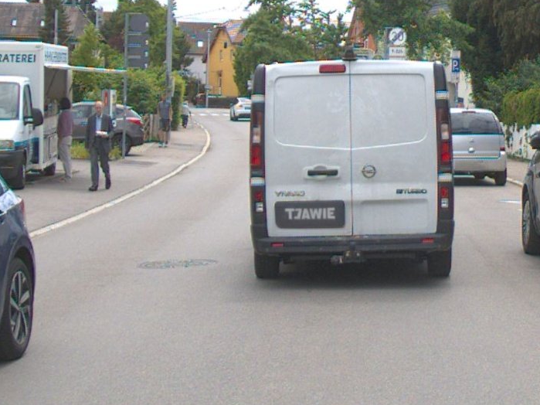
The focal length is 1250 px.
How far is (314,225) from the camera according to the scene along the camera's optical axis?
10.7 m

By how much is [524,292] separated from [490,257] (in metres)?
2.69

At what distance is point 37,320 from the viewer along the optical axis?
28.0 feet

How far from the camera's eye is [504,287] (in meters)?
10.7

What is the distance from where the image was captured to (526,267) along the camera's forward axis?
1228 cm

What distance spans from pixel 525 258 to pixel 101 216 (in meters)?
8.82

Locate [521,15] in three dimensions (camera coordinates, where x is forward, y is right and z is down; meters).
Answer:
(43.34, 8.88, -6.30)

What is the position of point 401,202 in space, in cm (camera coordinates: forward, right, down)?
(1067, 113, 0)

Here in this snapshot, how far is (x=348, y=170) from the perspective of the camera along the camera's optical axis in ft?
35.0

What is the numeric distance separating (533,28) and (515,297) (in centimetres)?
3583

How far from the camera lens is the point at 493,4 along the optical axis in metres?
45.8

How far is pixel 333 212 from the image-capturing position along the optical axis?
10703 mm

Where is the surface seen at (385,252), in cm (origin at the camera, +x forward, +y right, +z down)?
(1061, 98, 40)

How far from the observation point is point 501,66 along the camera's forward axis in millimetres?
46651

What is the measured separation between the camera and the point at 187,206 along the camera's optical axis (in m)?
21.6

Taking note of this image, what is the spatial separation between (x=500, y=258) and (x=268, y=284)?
9.95ft
